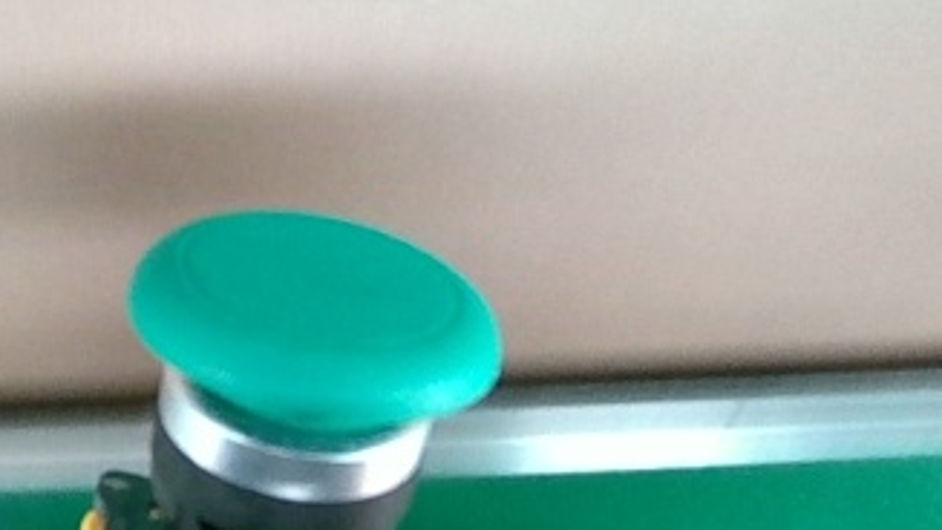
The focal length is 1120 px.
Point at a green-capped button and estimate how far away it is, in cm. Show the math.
Location: (326, 329)
Edge pixels: (135, 273), (495, 376)
Size in pixels = sqrt((495 - 135)^2 + (376 - 273)^2) = 374 px
Actual size ≈ 4.1 cm
Distance = focal length * actual size / size in pixels = 1120 * 4.1 / 374 = 12.3 cm
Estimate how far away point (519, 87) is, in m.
0.254
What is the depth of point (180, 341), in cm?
11.6
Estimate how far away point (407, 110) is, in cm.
25.6
